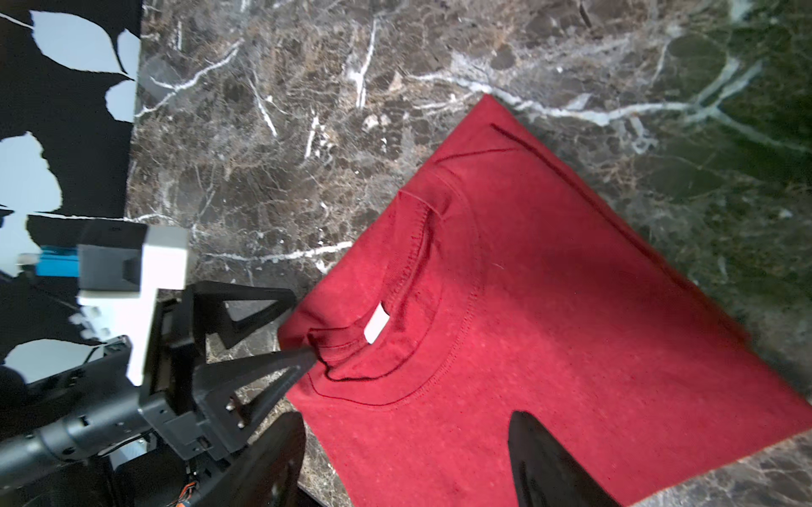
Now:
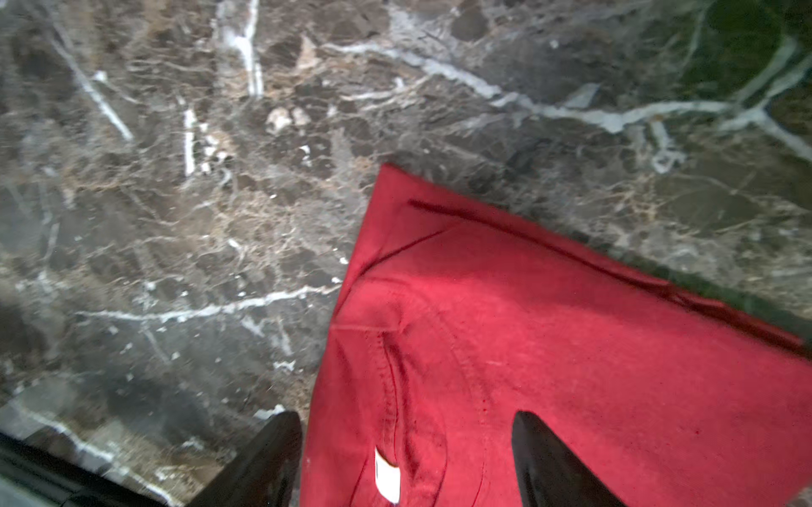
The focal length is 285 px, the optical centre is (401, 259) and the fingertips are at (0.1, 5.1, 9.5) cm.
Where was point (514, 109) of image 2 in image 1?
[530, 111]
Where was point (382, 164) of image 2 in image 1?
[433, 149]
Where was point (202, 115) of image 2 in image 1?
[323, 120]
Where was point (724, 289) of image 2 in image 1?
[698, 247]
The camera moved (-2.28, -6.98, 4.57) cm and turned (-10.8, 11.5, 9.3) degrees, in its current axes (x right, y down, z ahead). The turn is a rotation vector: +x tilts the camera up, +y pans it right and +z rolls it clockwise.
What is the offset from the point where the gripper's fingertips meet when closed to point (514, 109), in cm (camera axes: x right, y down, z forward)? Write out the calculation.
Same point in image 1: (530, 111)
Lens distortion: small
With the camera's turn undone = (530, 111) rotated by (10.8, -11.5, -9.3) degrees = (447, 31)
Parallax in y = 31 − 109 = -78 px
Pixels from centre = 31 − 259 = -228 px
Depth = (focal length × move down − pixels from centre × move ahead) ÷ parallax = (285 × (-6.98) − (-228) × 4.57) ÷ (-78) = (-1989.3 − (-1041.96)) ÷ (-78) = -947.34 ÷ (-78) = 12.1 cm
Right of the camera ≈ 4.9 cm
Down from the camera ≈ -6.0 cm
Offset = (right, down, depth) − fingertips = (4.9, -6.0, 12.1) − (0.1, 5.1, 9.5) = (4.8, -11.1, 2.6) cm
Between the fingers? no
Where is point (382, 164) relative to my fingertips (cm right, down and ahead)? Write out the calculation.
Same point in image 1: (433, 149)
Lens distortion: small
With the camera's turn undone = (433, 149) rotated by (10.8, -11.5, -9.3) degrees = (351, 82)
Parallax in y = 82 − 164 = -82 px
Pixels from centre = 82 − 259 = -177 px
Depth = (focal length × move down − pixels from centre × move ahead) ÷ parallax = (285 × (-6.98) − (-177) × 4.57) ÷ (-82) = (-1989.3 − (-808.89)) ÷ (-82) = -1180.41 ÷ (-82) = 14.4 cm
Right of the camera ≈ -1.0 cm
Down from the camera ≈ -4.5 cm
Offset = (right, down, depth) − fingertips = (-1.0, -4.5, 14.4) − (0.1, 5.1, 9.5) = (-1.1, -9.6, 4.9) cm
Between the fingers? no
